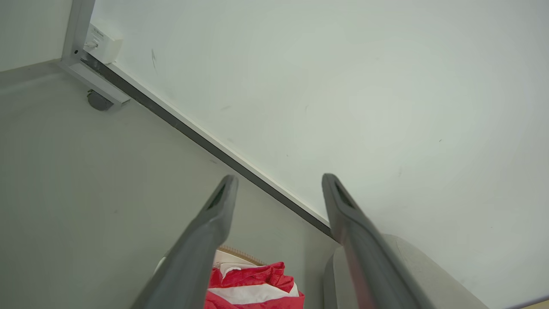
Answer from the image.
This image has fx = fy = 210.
the surface at <252, 148> camera depth: 78 centimeters.
the surface at <403, 47> distance from viewpoint: 56 centimeters.
larger camera distance the surface at <353, 149> or the surface at <196, 46>: The surface at <353, 149>.
range to the surface at <256, 156>: 80 centimeters.
greater camera distance (the surface at <320, 60>, the surface at <459, 209>): The surface at <459, 209>.
